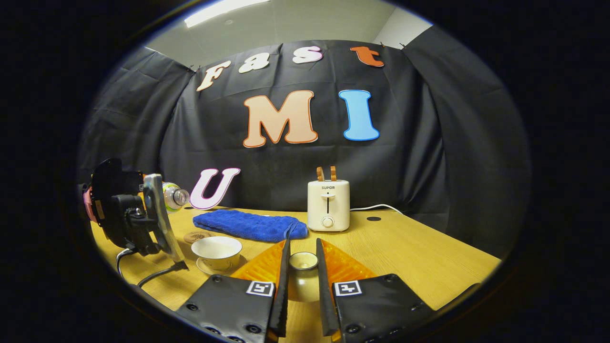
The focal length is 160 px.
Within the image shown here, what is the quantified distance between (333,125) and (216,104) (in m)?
0.788

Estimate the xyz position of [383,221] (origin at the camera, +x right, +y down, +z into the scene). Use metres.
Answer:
(0.284, 0.191, 0.477)

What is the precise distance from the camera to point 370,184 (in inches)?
25.40

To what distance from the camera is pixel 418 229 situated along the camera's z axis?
0.341 m

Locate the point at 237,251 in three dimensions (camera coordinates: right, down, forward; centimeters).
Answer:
(-11.1, 14.1, 20.3)

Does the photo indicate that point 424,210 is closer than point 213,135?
Yes

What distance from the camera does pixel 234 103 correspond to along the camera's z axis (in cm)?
76.1

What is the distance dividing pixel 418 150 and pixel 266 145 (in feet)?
2.460

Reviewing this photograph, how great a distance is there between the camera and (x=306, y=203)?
0.737 meters

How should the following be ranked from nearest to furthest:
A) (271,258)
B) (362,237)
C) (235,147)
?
(271,258) < (362,237) < (235,147)

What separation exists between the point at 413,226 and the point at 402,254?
209mm

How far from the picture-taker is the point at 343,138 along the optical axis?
0.667m

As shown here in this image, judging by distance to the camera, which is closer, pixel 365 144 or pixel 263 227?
pixel 263 227

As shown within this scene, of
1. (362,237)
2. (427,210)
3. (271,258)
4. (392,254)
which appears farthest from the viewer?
(427,210)

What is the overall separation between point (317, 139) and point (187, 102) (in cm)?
113.2

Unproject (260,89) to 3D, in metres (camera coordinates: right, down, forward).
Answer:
(-0.259, -0.562, 0.725)

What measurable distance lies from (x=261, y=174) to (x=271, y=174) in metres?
0.060

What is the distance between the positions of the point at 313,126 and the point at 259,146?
293mm

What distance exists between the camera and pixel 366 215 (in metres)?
0.592

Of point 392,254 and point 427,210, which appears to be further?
point 427,210

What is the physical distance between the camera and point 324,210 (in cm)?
42.9

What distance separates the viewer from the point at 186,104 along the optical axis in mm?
828

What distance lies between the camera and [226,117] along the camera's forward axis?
77.8 centimetres
